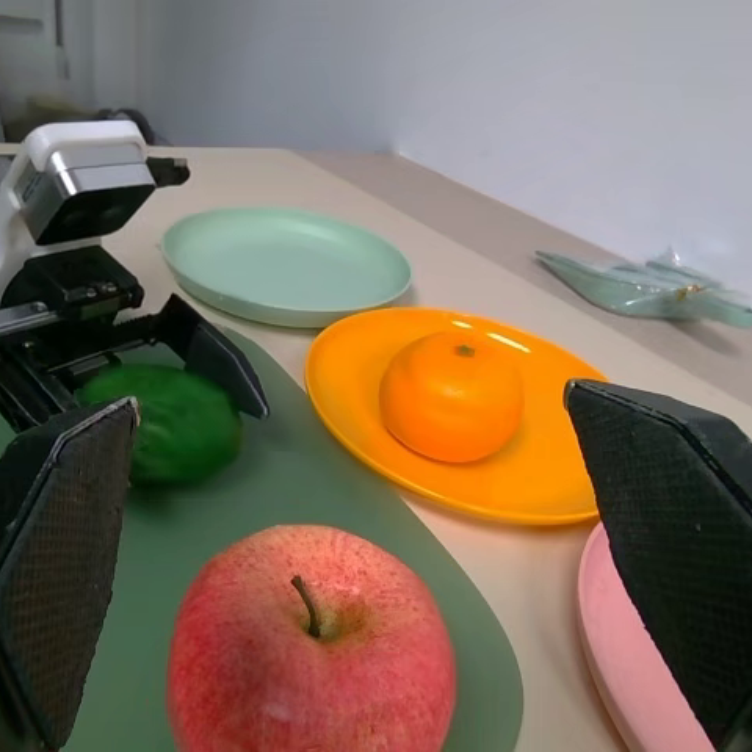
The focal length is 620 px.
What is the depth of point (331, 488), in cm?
29.1
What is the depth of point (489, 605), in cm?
24.8
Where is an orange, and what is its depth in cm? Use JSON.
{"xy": [450, 390], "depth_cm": 30.9}
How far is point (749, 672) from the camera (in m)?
0.062
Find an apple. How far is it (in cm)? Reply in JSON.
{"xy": [310, 646], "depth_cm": 14.9}
